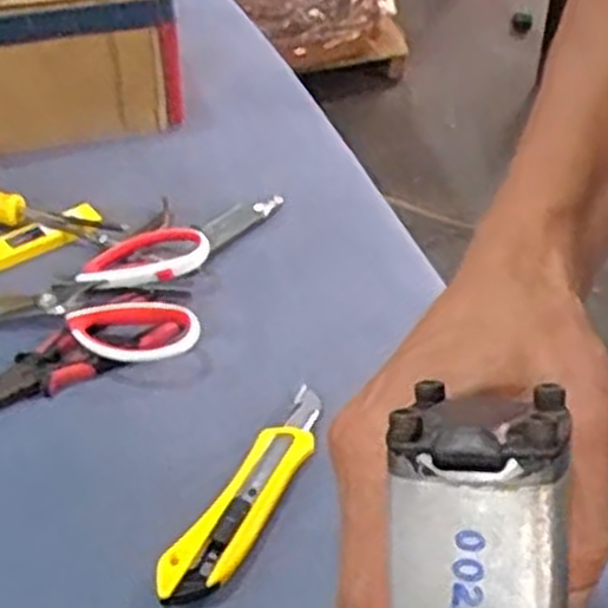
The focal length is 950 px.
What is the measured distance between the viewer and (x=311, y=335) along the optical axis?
679 millimetres

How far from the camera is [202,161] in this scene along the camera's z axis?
2.839ft

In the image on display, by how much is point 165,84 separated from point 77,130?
0.284ft

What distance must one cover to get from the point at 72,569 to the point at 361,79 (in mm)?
1879

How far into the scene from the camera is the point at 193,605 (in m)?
0.519

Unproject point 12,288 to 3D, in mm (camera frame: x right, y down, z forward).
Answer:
(-213, -10, 721)

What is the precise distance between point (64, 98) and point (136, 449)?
34.9 cm

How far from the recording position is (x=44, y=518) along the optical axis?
0.585m

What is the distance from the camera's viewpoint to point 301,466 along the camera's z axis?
1.909ft

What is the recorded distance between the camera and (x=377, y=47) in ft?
7.691

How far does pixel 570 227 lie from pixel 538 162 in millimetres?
32

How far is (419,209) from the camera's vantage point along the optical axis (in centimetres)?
196.0

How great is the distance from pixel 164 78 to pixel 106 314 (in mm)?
267

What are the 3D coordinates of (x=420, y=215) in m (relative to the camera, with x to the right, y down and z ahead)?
(0.241, -0.178, 1.936)

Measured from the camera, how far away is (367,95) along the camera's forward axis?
224.4cm

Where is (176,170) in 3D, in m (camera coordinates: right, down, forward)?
(-0.111, -0.117, 0.866)

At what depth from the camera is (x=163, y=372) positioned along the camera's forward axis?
2.137 feet

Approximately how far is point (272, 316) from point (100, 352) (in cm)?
12.3
